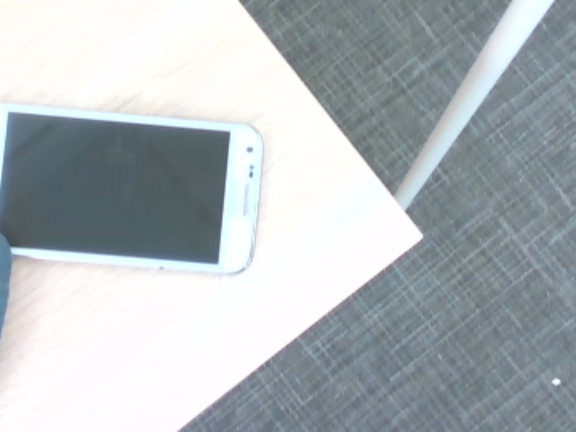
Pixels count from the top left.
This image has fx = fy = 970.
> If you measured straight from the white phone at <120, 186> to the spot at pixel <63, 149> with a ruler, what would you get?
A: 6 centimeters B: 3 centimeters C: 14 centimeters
B
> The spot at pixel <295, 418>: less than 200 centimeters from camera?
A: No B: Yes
B
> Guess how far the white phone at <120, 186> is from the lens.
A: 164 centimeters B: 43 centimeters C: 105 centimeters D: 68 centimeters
B
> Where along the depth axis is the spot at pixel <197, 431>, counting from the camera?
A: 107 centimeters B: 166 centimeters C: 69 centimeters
A
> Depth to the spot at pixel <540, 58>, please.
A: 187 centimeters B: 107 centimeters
B
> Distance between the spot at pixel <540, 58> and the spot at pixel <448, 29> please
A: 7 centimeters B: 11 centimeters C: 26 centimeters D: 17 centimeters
B
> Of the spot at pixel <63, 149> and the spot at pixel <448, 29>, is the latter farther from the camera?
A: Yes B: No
A
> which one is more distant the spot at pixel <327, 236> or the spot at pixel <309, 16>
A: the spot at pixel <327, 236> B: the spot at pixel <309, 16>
B
